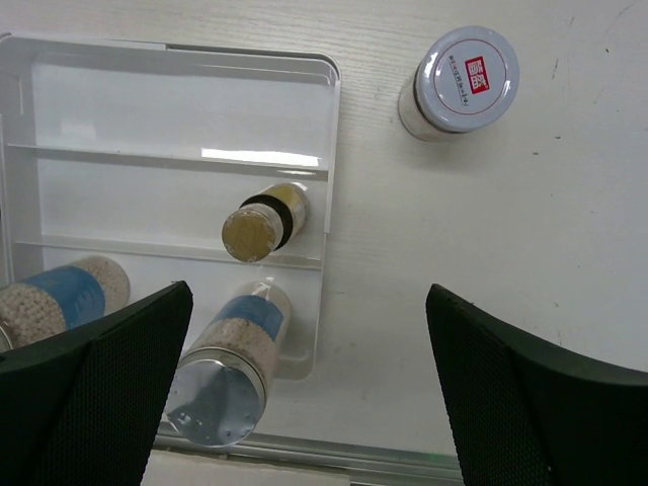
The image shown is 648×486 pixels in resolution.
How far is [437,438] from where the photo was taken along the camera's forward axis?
392 mm

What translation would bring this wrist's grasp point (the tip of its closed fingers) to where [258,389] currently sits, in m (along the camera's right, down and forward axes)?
(-0.031, 0.063, 0.075)

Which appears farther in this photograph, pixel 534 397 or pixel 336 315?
pixel 336 315

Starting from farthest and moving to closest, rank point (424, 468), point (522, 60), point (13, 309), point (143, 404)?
point (424, 468) → point (522, 60) → point (13, 309) → point (143, 404)

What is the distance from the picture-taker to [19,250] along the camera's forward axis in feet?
1.11

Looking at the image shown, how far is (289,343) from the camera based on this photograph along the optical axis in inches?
14.82

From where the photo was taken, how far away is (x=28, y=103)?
13.20 inches

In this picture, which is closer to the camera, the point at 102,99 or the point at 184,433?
the point at 184,433

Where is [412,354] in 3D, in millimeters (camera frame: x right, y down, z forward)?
(84, 101, 377)

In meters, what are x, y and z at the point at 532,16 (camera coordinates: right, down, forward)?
(0.169, -0.189, 0.319)

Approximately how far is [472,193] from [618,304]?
0.17 m

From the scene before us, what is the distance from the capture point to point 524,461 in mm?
78

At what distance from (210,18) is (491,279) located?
1.097ft

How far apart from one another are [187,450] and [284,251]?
23.7 centimetres

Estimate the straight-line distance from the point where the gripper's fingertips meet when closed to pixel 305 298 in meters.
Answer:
0.22

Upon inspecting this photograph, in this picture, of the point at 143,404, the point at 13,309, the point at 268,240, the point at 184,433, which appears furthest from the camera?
the point at 13,309

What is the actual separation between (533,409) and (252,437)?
384 millimetres

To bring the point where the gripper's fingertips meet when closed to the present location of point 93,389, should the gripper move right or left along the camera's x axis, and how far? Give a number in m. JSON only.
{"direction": "left", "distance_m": 0.045}

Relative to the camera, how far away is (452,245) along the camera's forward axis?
1.169 ft

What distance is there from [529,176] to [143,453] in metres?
0.35

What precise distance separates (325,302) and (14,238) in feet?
0.90

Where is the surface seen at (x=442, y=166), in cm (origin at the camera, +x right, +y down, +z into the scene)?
(10.3, -7.2, 34.4)

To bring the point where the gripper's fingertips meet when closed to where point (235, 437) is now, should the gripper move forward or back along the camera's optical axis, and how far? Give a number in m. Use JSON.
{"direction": "forward", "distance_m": 0.077}

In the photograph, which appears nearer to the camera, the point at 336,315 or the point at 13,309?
the point at 13,309

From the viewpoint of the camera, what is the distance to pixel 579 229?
1.144ft

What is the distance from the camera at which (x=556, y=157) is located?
13.34 inches

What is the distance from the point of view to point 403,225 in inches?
13.97
